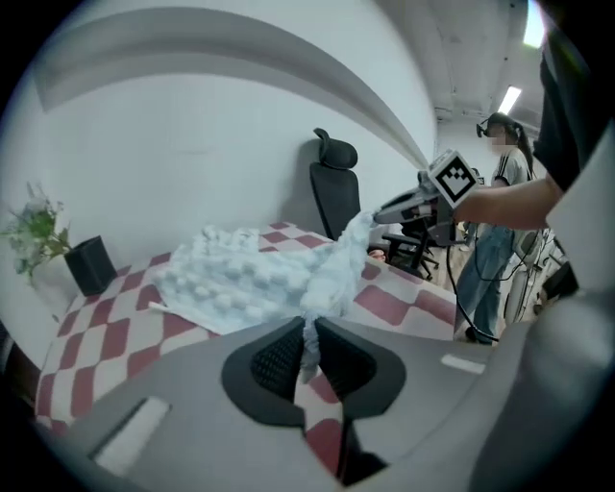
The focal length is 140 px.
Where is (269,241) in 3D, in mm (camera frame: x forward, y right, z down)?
(431, -113, -9)

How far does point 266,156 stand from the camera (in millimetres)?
510

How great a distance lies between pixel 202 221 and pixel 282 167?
386 millimetres

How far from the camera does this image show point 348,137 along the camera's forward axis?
761mm

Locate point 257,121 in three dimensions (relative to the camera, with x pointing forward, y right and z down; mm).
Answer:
(430, -187, -463)

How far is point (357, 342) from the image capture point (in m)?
0.066

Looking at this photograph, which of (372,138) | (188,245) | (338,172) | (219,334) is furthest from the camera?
(372,138)

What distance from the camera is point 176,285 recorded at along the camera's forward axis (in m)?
0.194

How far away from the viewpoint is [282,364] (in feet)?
0.242

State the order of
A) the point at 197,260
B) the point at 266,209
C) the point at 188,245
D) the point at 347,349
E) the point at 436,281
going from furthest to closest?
1. the point at 436,281
2. the point at 266,209
3. the point at 188,245
4. the point at 197,260
5. the point at 347,349

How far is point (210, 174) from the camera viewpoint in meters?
0.405

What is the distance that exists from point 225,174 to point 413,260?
5.396ft

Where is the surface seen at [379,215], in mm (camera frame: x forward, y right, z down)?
(259, 139, -56)

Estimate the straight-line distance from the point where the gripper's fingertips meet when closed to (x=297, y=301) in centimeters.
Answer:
9.2

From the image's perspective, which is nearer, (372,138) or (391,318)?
(391,318)

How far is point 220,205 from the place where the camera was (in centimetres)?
46.1

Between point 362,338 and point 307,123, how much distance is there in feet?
2.611

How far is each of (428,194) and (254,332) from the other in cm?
29.7

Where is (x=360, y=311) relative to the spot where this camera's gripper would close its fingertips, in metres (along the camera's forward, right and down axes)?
(0.096, 0.076, 0.051)

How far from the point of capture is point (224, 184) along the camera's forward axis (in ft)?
1.470

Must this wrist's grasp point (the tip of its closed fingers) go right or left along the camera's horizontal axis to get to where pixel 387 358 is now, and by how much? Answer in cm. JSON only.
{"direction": "right", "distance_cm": 2.8}

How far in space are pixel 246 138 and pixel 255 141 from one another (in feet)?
0.114

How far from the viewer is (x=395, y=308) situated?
0.205 metres

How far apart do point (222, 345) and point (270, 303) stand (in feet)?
0.438

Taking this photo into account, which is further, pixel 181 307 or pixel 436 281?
pixel 436 281

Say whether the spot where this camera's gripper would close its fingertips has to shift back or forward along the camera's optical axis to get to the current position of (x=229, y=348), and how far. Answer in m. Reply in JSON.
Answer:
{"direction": "back", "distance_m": 0.050}

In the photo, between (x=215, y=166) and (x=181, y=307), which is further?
(x=215, y=166)
